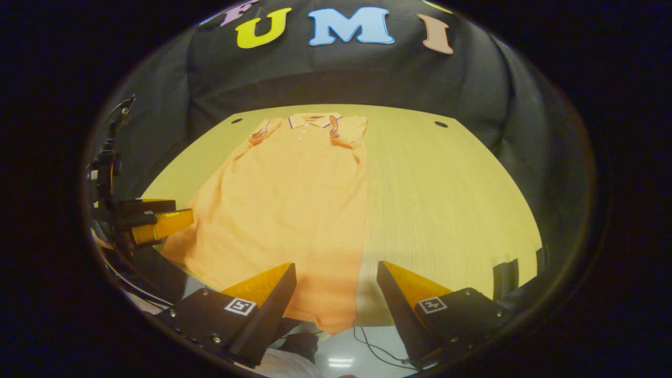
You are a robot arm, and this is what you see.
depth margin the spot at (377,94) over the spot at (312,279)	16 in
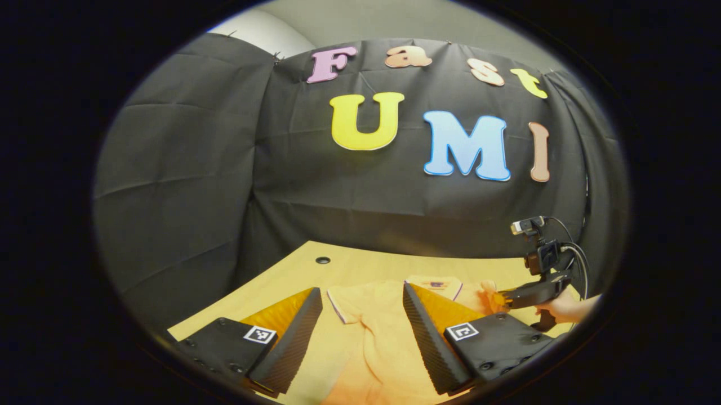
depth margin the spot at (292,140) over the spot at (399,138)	6 in
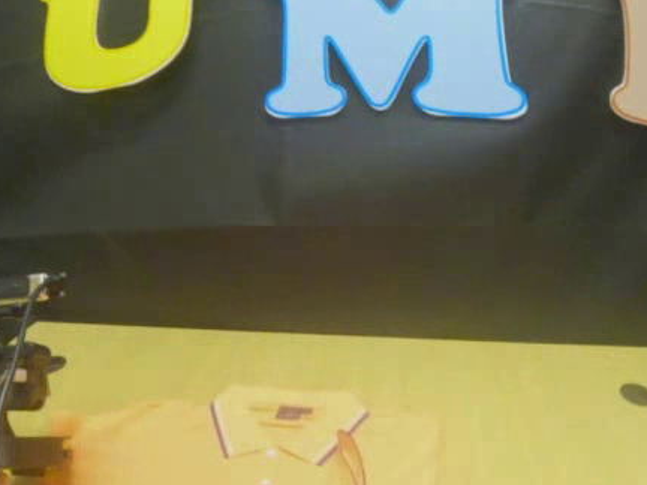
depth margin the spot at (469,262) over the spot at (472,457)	10 in
